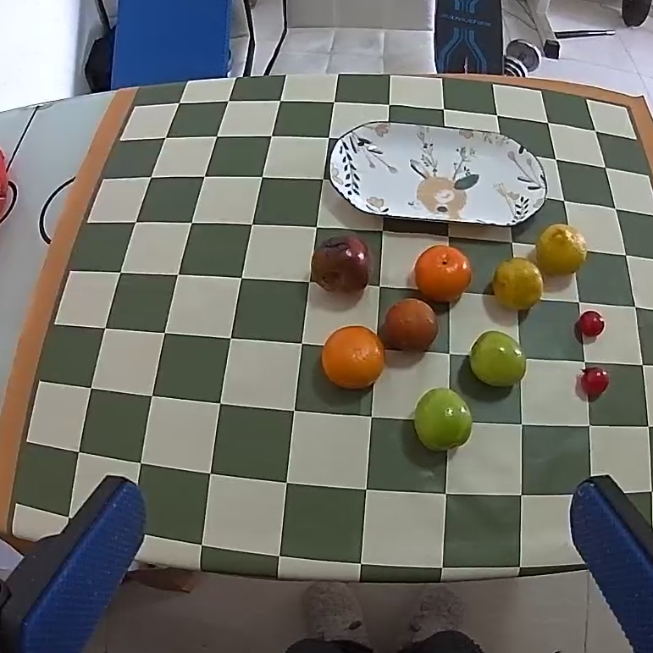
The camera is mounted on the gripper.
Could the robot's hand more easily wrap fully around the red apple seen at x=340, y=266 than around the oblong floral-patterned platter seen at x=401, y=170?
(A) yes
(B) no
A
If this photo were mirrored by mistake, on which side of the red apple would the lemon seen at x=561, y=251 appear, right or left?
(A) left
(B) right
A
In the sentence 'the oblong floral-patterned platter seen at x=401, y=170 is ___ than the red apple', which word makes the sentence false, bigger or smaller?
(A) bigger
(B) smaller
B
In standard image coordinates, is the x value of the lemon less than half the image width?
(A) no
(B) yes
A
